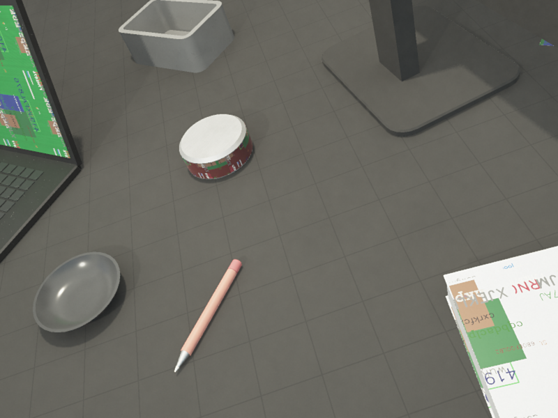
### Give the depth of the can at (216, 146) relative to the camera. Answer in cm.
65.5 cm

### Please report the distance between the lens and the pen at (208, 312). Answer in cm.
53.4 cm

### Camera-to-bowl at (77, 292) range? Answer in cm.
60.6 cm

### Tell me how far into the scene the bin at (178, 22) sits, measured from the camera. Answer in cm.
92.5 cm

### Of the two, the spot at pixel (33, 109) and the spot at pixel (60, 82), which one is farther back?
the spot at pixel (60, 82)

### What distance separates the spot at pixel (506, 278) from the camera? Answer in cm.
44.6 cm

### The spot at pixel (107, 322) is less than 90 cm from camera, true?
yes

